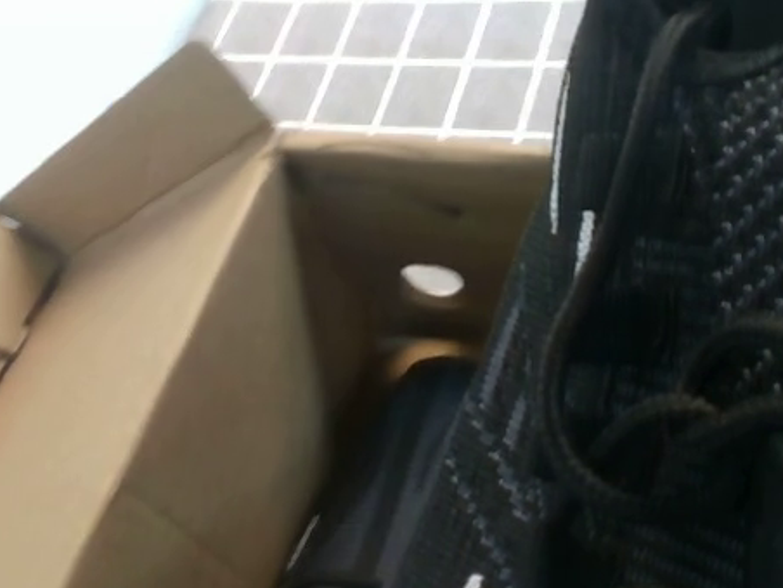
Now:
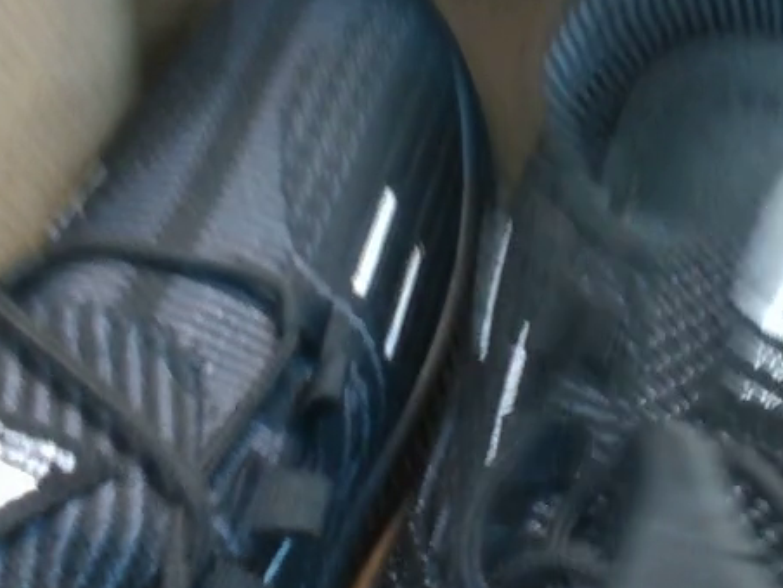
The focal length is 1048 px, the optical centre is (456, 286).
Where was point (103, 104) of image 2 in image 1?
[310, 470]
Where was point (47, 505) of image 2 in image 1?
out of view
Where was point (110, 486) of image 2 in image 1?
out of view
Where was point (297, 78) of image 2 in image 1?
[426, 457]
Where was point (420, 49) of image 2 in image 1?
hidden
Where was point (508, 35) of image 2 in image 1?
hidden
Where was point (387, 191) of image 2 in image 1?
hidden
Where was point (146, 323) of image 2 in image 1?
out of view
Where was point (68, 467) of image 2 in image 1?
out of view
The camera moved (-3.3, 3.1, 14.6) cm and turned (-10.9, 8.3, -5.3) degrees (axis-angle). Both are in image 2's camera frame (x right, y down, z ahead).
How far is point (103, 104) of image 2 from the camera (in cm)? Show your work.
Match in image 1: (310, 470)
Lens distortion: small
With the camera's turn undone = (310, 470) rotated by (10.9, -8.3, 5.3) degrees = (146, 250)
Disparity in y = 250 − 104 = 146 px
Pixels from centre = 250 − 286 = -36 px
Depth = (focal length × move down − pixels from centre × move ahead) / disparity = (1048 × 3.1 − (-36) × 14.6) / 146 = (3248.8 − (-525.6)) / 146 = 3774.4 / 146 = 25.9 cm
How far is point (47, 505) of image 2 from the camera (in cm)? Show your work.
Match in image 1: out of view, so can't triangulate
Depth ≈ 14.7 cm
